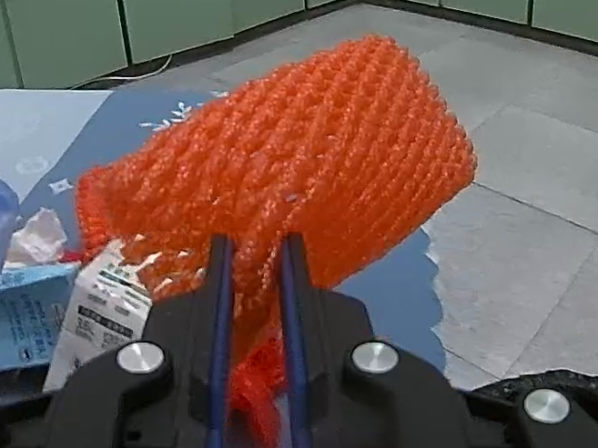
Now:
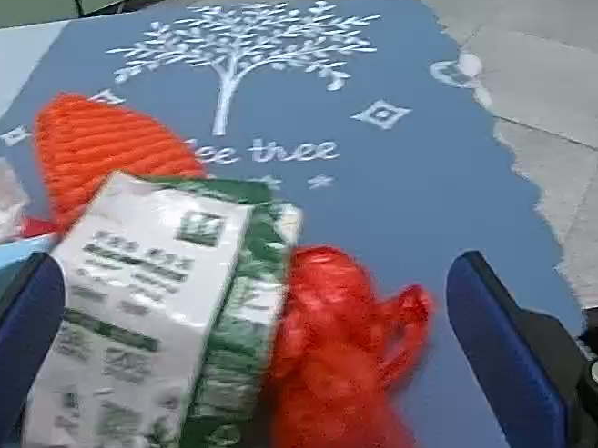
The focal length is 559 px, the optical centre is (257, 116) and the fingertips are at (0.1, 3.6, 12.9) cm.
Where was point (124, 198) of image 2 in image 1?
[126, 245]
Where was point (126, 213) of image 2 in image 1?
[126, 254]
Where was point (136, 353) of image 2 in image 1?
[120, 336]
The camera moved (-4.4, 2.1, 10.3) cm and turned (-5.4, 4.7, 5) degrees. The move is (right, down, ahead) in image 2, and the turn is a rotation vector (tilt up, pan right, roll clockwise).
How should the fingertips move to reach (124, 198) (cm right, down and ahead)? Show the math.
Match in image 1: (126, 245)
Lens distortion: too large to triangulate
Depth by eye: about 18.9 cm
Right of the camera: about -4.7 cm
Down from the camera: about 2.9 cm
From the fingertips = (right, down, depth) - fingertips = (-4.7, 2.9, 18.9) - (0.1, 3.6, 12.9) = (-4.8, -0.7, 6.0) cm
Between the fingers? no
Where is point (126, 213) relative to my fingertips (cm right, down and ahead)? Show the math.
Match in image 1: (126, 254)
Lens distortion: too large to triangulate
Depth by eye: about 18.5 cm
Right of the camera: about -4.5 cm
Down from the camera: about 3.3 cm
From the fingertips = (right, down, depth) - fingertips = (-4.5, 3.3, 18.5) - (0.1, 3.6, 12.9) = (-4.6, -0.3, 5.6) cm
Between the fingers? no
